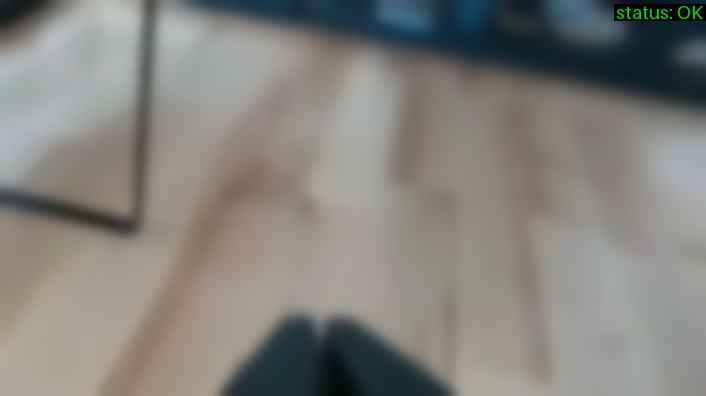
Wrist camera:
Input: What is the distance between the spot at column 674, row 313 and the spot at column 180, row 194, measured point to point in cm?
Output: 23.5
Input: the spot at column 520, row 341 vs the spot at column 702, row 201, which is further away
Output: spot at column 702, row 201
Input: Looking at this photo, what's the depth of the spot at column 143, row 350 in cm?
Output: 26.5
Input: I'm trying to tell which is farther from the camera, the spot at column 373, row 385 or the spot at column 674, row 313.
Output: spot at column 674, row 313
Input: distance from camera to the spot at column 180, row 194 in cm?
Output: 35.9
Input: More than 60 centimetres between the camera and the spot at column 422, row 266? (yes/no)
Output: No.
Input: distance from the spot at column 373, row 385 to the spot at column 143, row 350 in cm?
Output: 20.2
